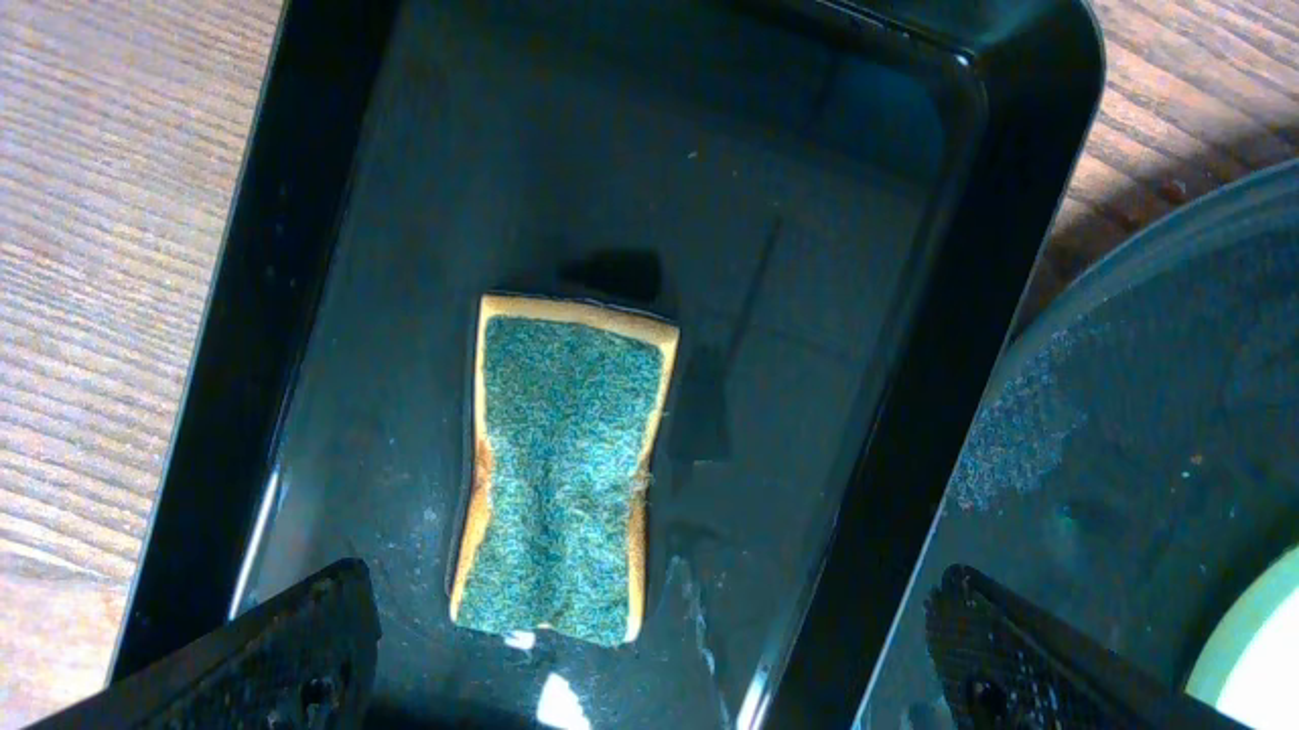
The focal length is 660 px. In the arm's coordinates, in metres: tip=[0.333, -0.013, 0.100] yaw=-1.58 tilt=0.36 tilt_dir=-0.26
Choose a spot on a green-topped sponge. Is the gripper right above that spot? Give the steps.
Green-topped sponge: pixel (575, 357)
Going straight down, the gripper lands at: (623, 458)
Gap right in the picture ~ -0.012 m
Gap up in the picture ~ 0.027 m
Picture right, in the arm's axes = (cos(yaw), sin(yaw)) = (cos(-1.58), sin(-1.58)) = (-0.009, -1.000)
Picture up, in the arm's axes = (-sin(yaw), cos(yaw)) = (1.000, -0.009)
Move = gap right * picture right + gap up * picture up = -0.012 * (-0.009, -1.000) + 0.027 * (1.000, -0.009) = (0.027, 0.012) m
Goal = tip + move = (0.333, -0.013) + (0.027, 0.012) = (0.360, -0.001) m
Distance to move = sqrt(0.027**2 + 0.012**2) = 0.030 m
Lined up (within 0.02 m)? 0.030 >= 0.02, so no
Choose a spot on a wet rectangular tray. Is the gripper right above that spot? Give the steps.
Wet rectangular tray: pixel (764, 169)
Going straight down, the gripper lands at: (623, 458)
Gap right in the picture ~ 0.042 m
Gap up in the picture ~ 0.081 m
Picture right, in the arm's axes = (cos(yaw), sin(yaw)) = (cos(-1.58), sin(-1.58)) = (-0.009, -1.000)
Picture up, in the arm's axes = (-sin(yaw), cos(yaw)) = (1.000, -0.009)
Move = gap right * picture right + gap up * picture up = 0.042 * (-0.009, -1.000) + 0.081 * (1.000, -0.009) = (0.081, -0.043) m
Goal = tip + move = (0.333, -0.013) + (0.081, -0.043) = (0.414, -0.056) m
Distance to move = sqrt(0.081**2 + (-0.043)**2) = 0.092 m
Lined up (within 0.02 m)? 0.092 >= 0.02, so no
